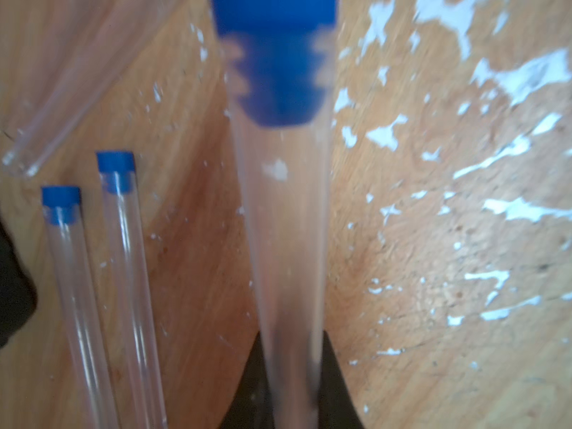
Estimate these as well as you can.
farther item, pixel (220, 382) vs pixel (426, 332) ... pixel (220, 382)
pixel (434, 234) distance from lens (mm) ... 101
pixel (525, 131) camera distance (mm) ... 88
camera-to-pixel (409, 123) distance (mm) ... 99
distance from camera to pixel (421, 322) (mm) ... 107
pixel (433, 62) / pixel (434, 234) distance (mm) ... 67
